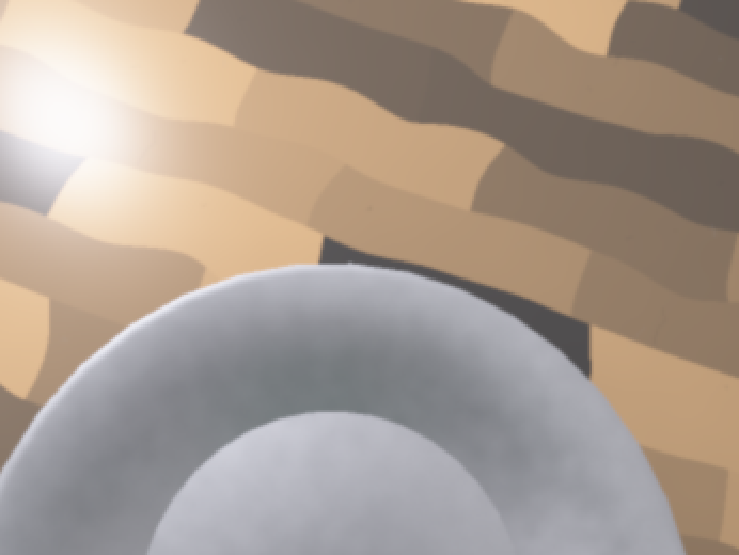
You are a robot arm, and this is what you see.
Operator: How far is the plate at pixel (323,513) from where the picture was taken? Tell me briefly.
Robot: 20.2 centimeters or so.
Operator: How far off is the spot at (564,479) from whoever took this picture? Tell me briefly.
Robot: The camera is 20.6 centimeters from the spot at (564,479).
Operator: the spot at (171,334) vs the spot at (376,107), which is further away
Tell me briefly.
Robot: Farther: the spot at (376,107)
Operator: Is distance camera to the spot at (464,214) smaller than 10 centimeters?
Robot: no
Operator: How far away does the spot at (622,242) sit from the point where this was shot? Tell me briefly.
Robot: Its depth is about 24.6 centimeters.
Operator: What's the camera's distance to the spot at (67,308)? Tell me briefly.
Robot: About 21.3 centimeters.
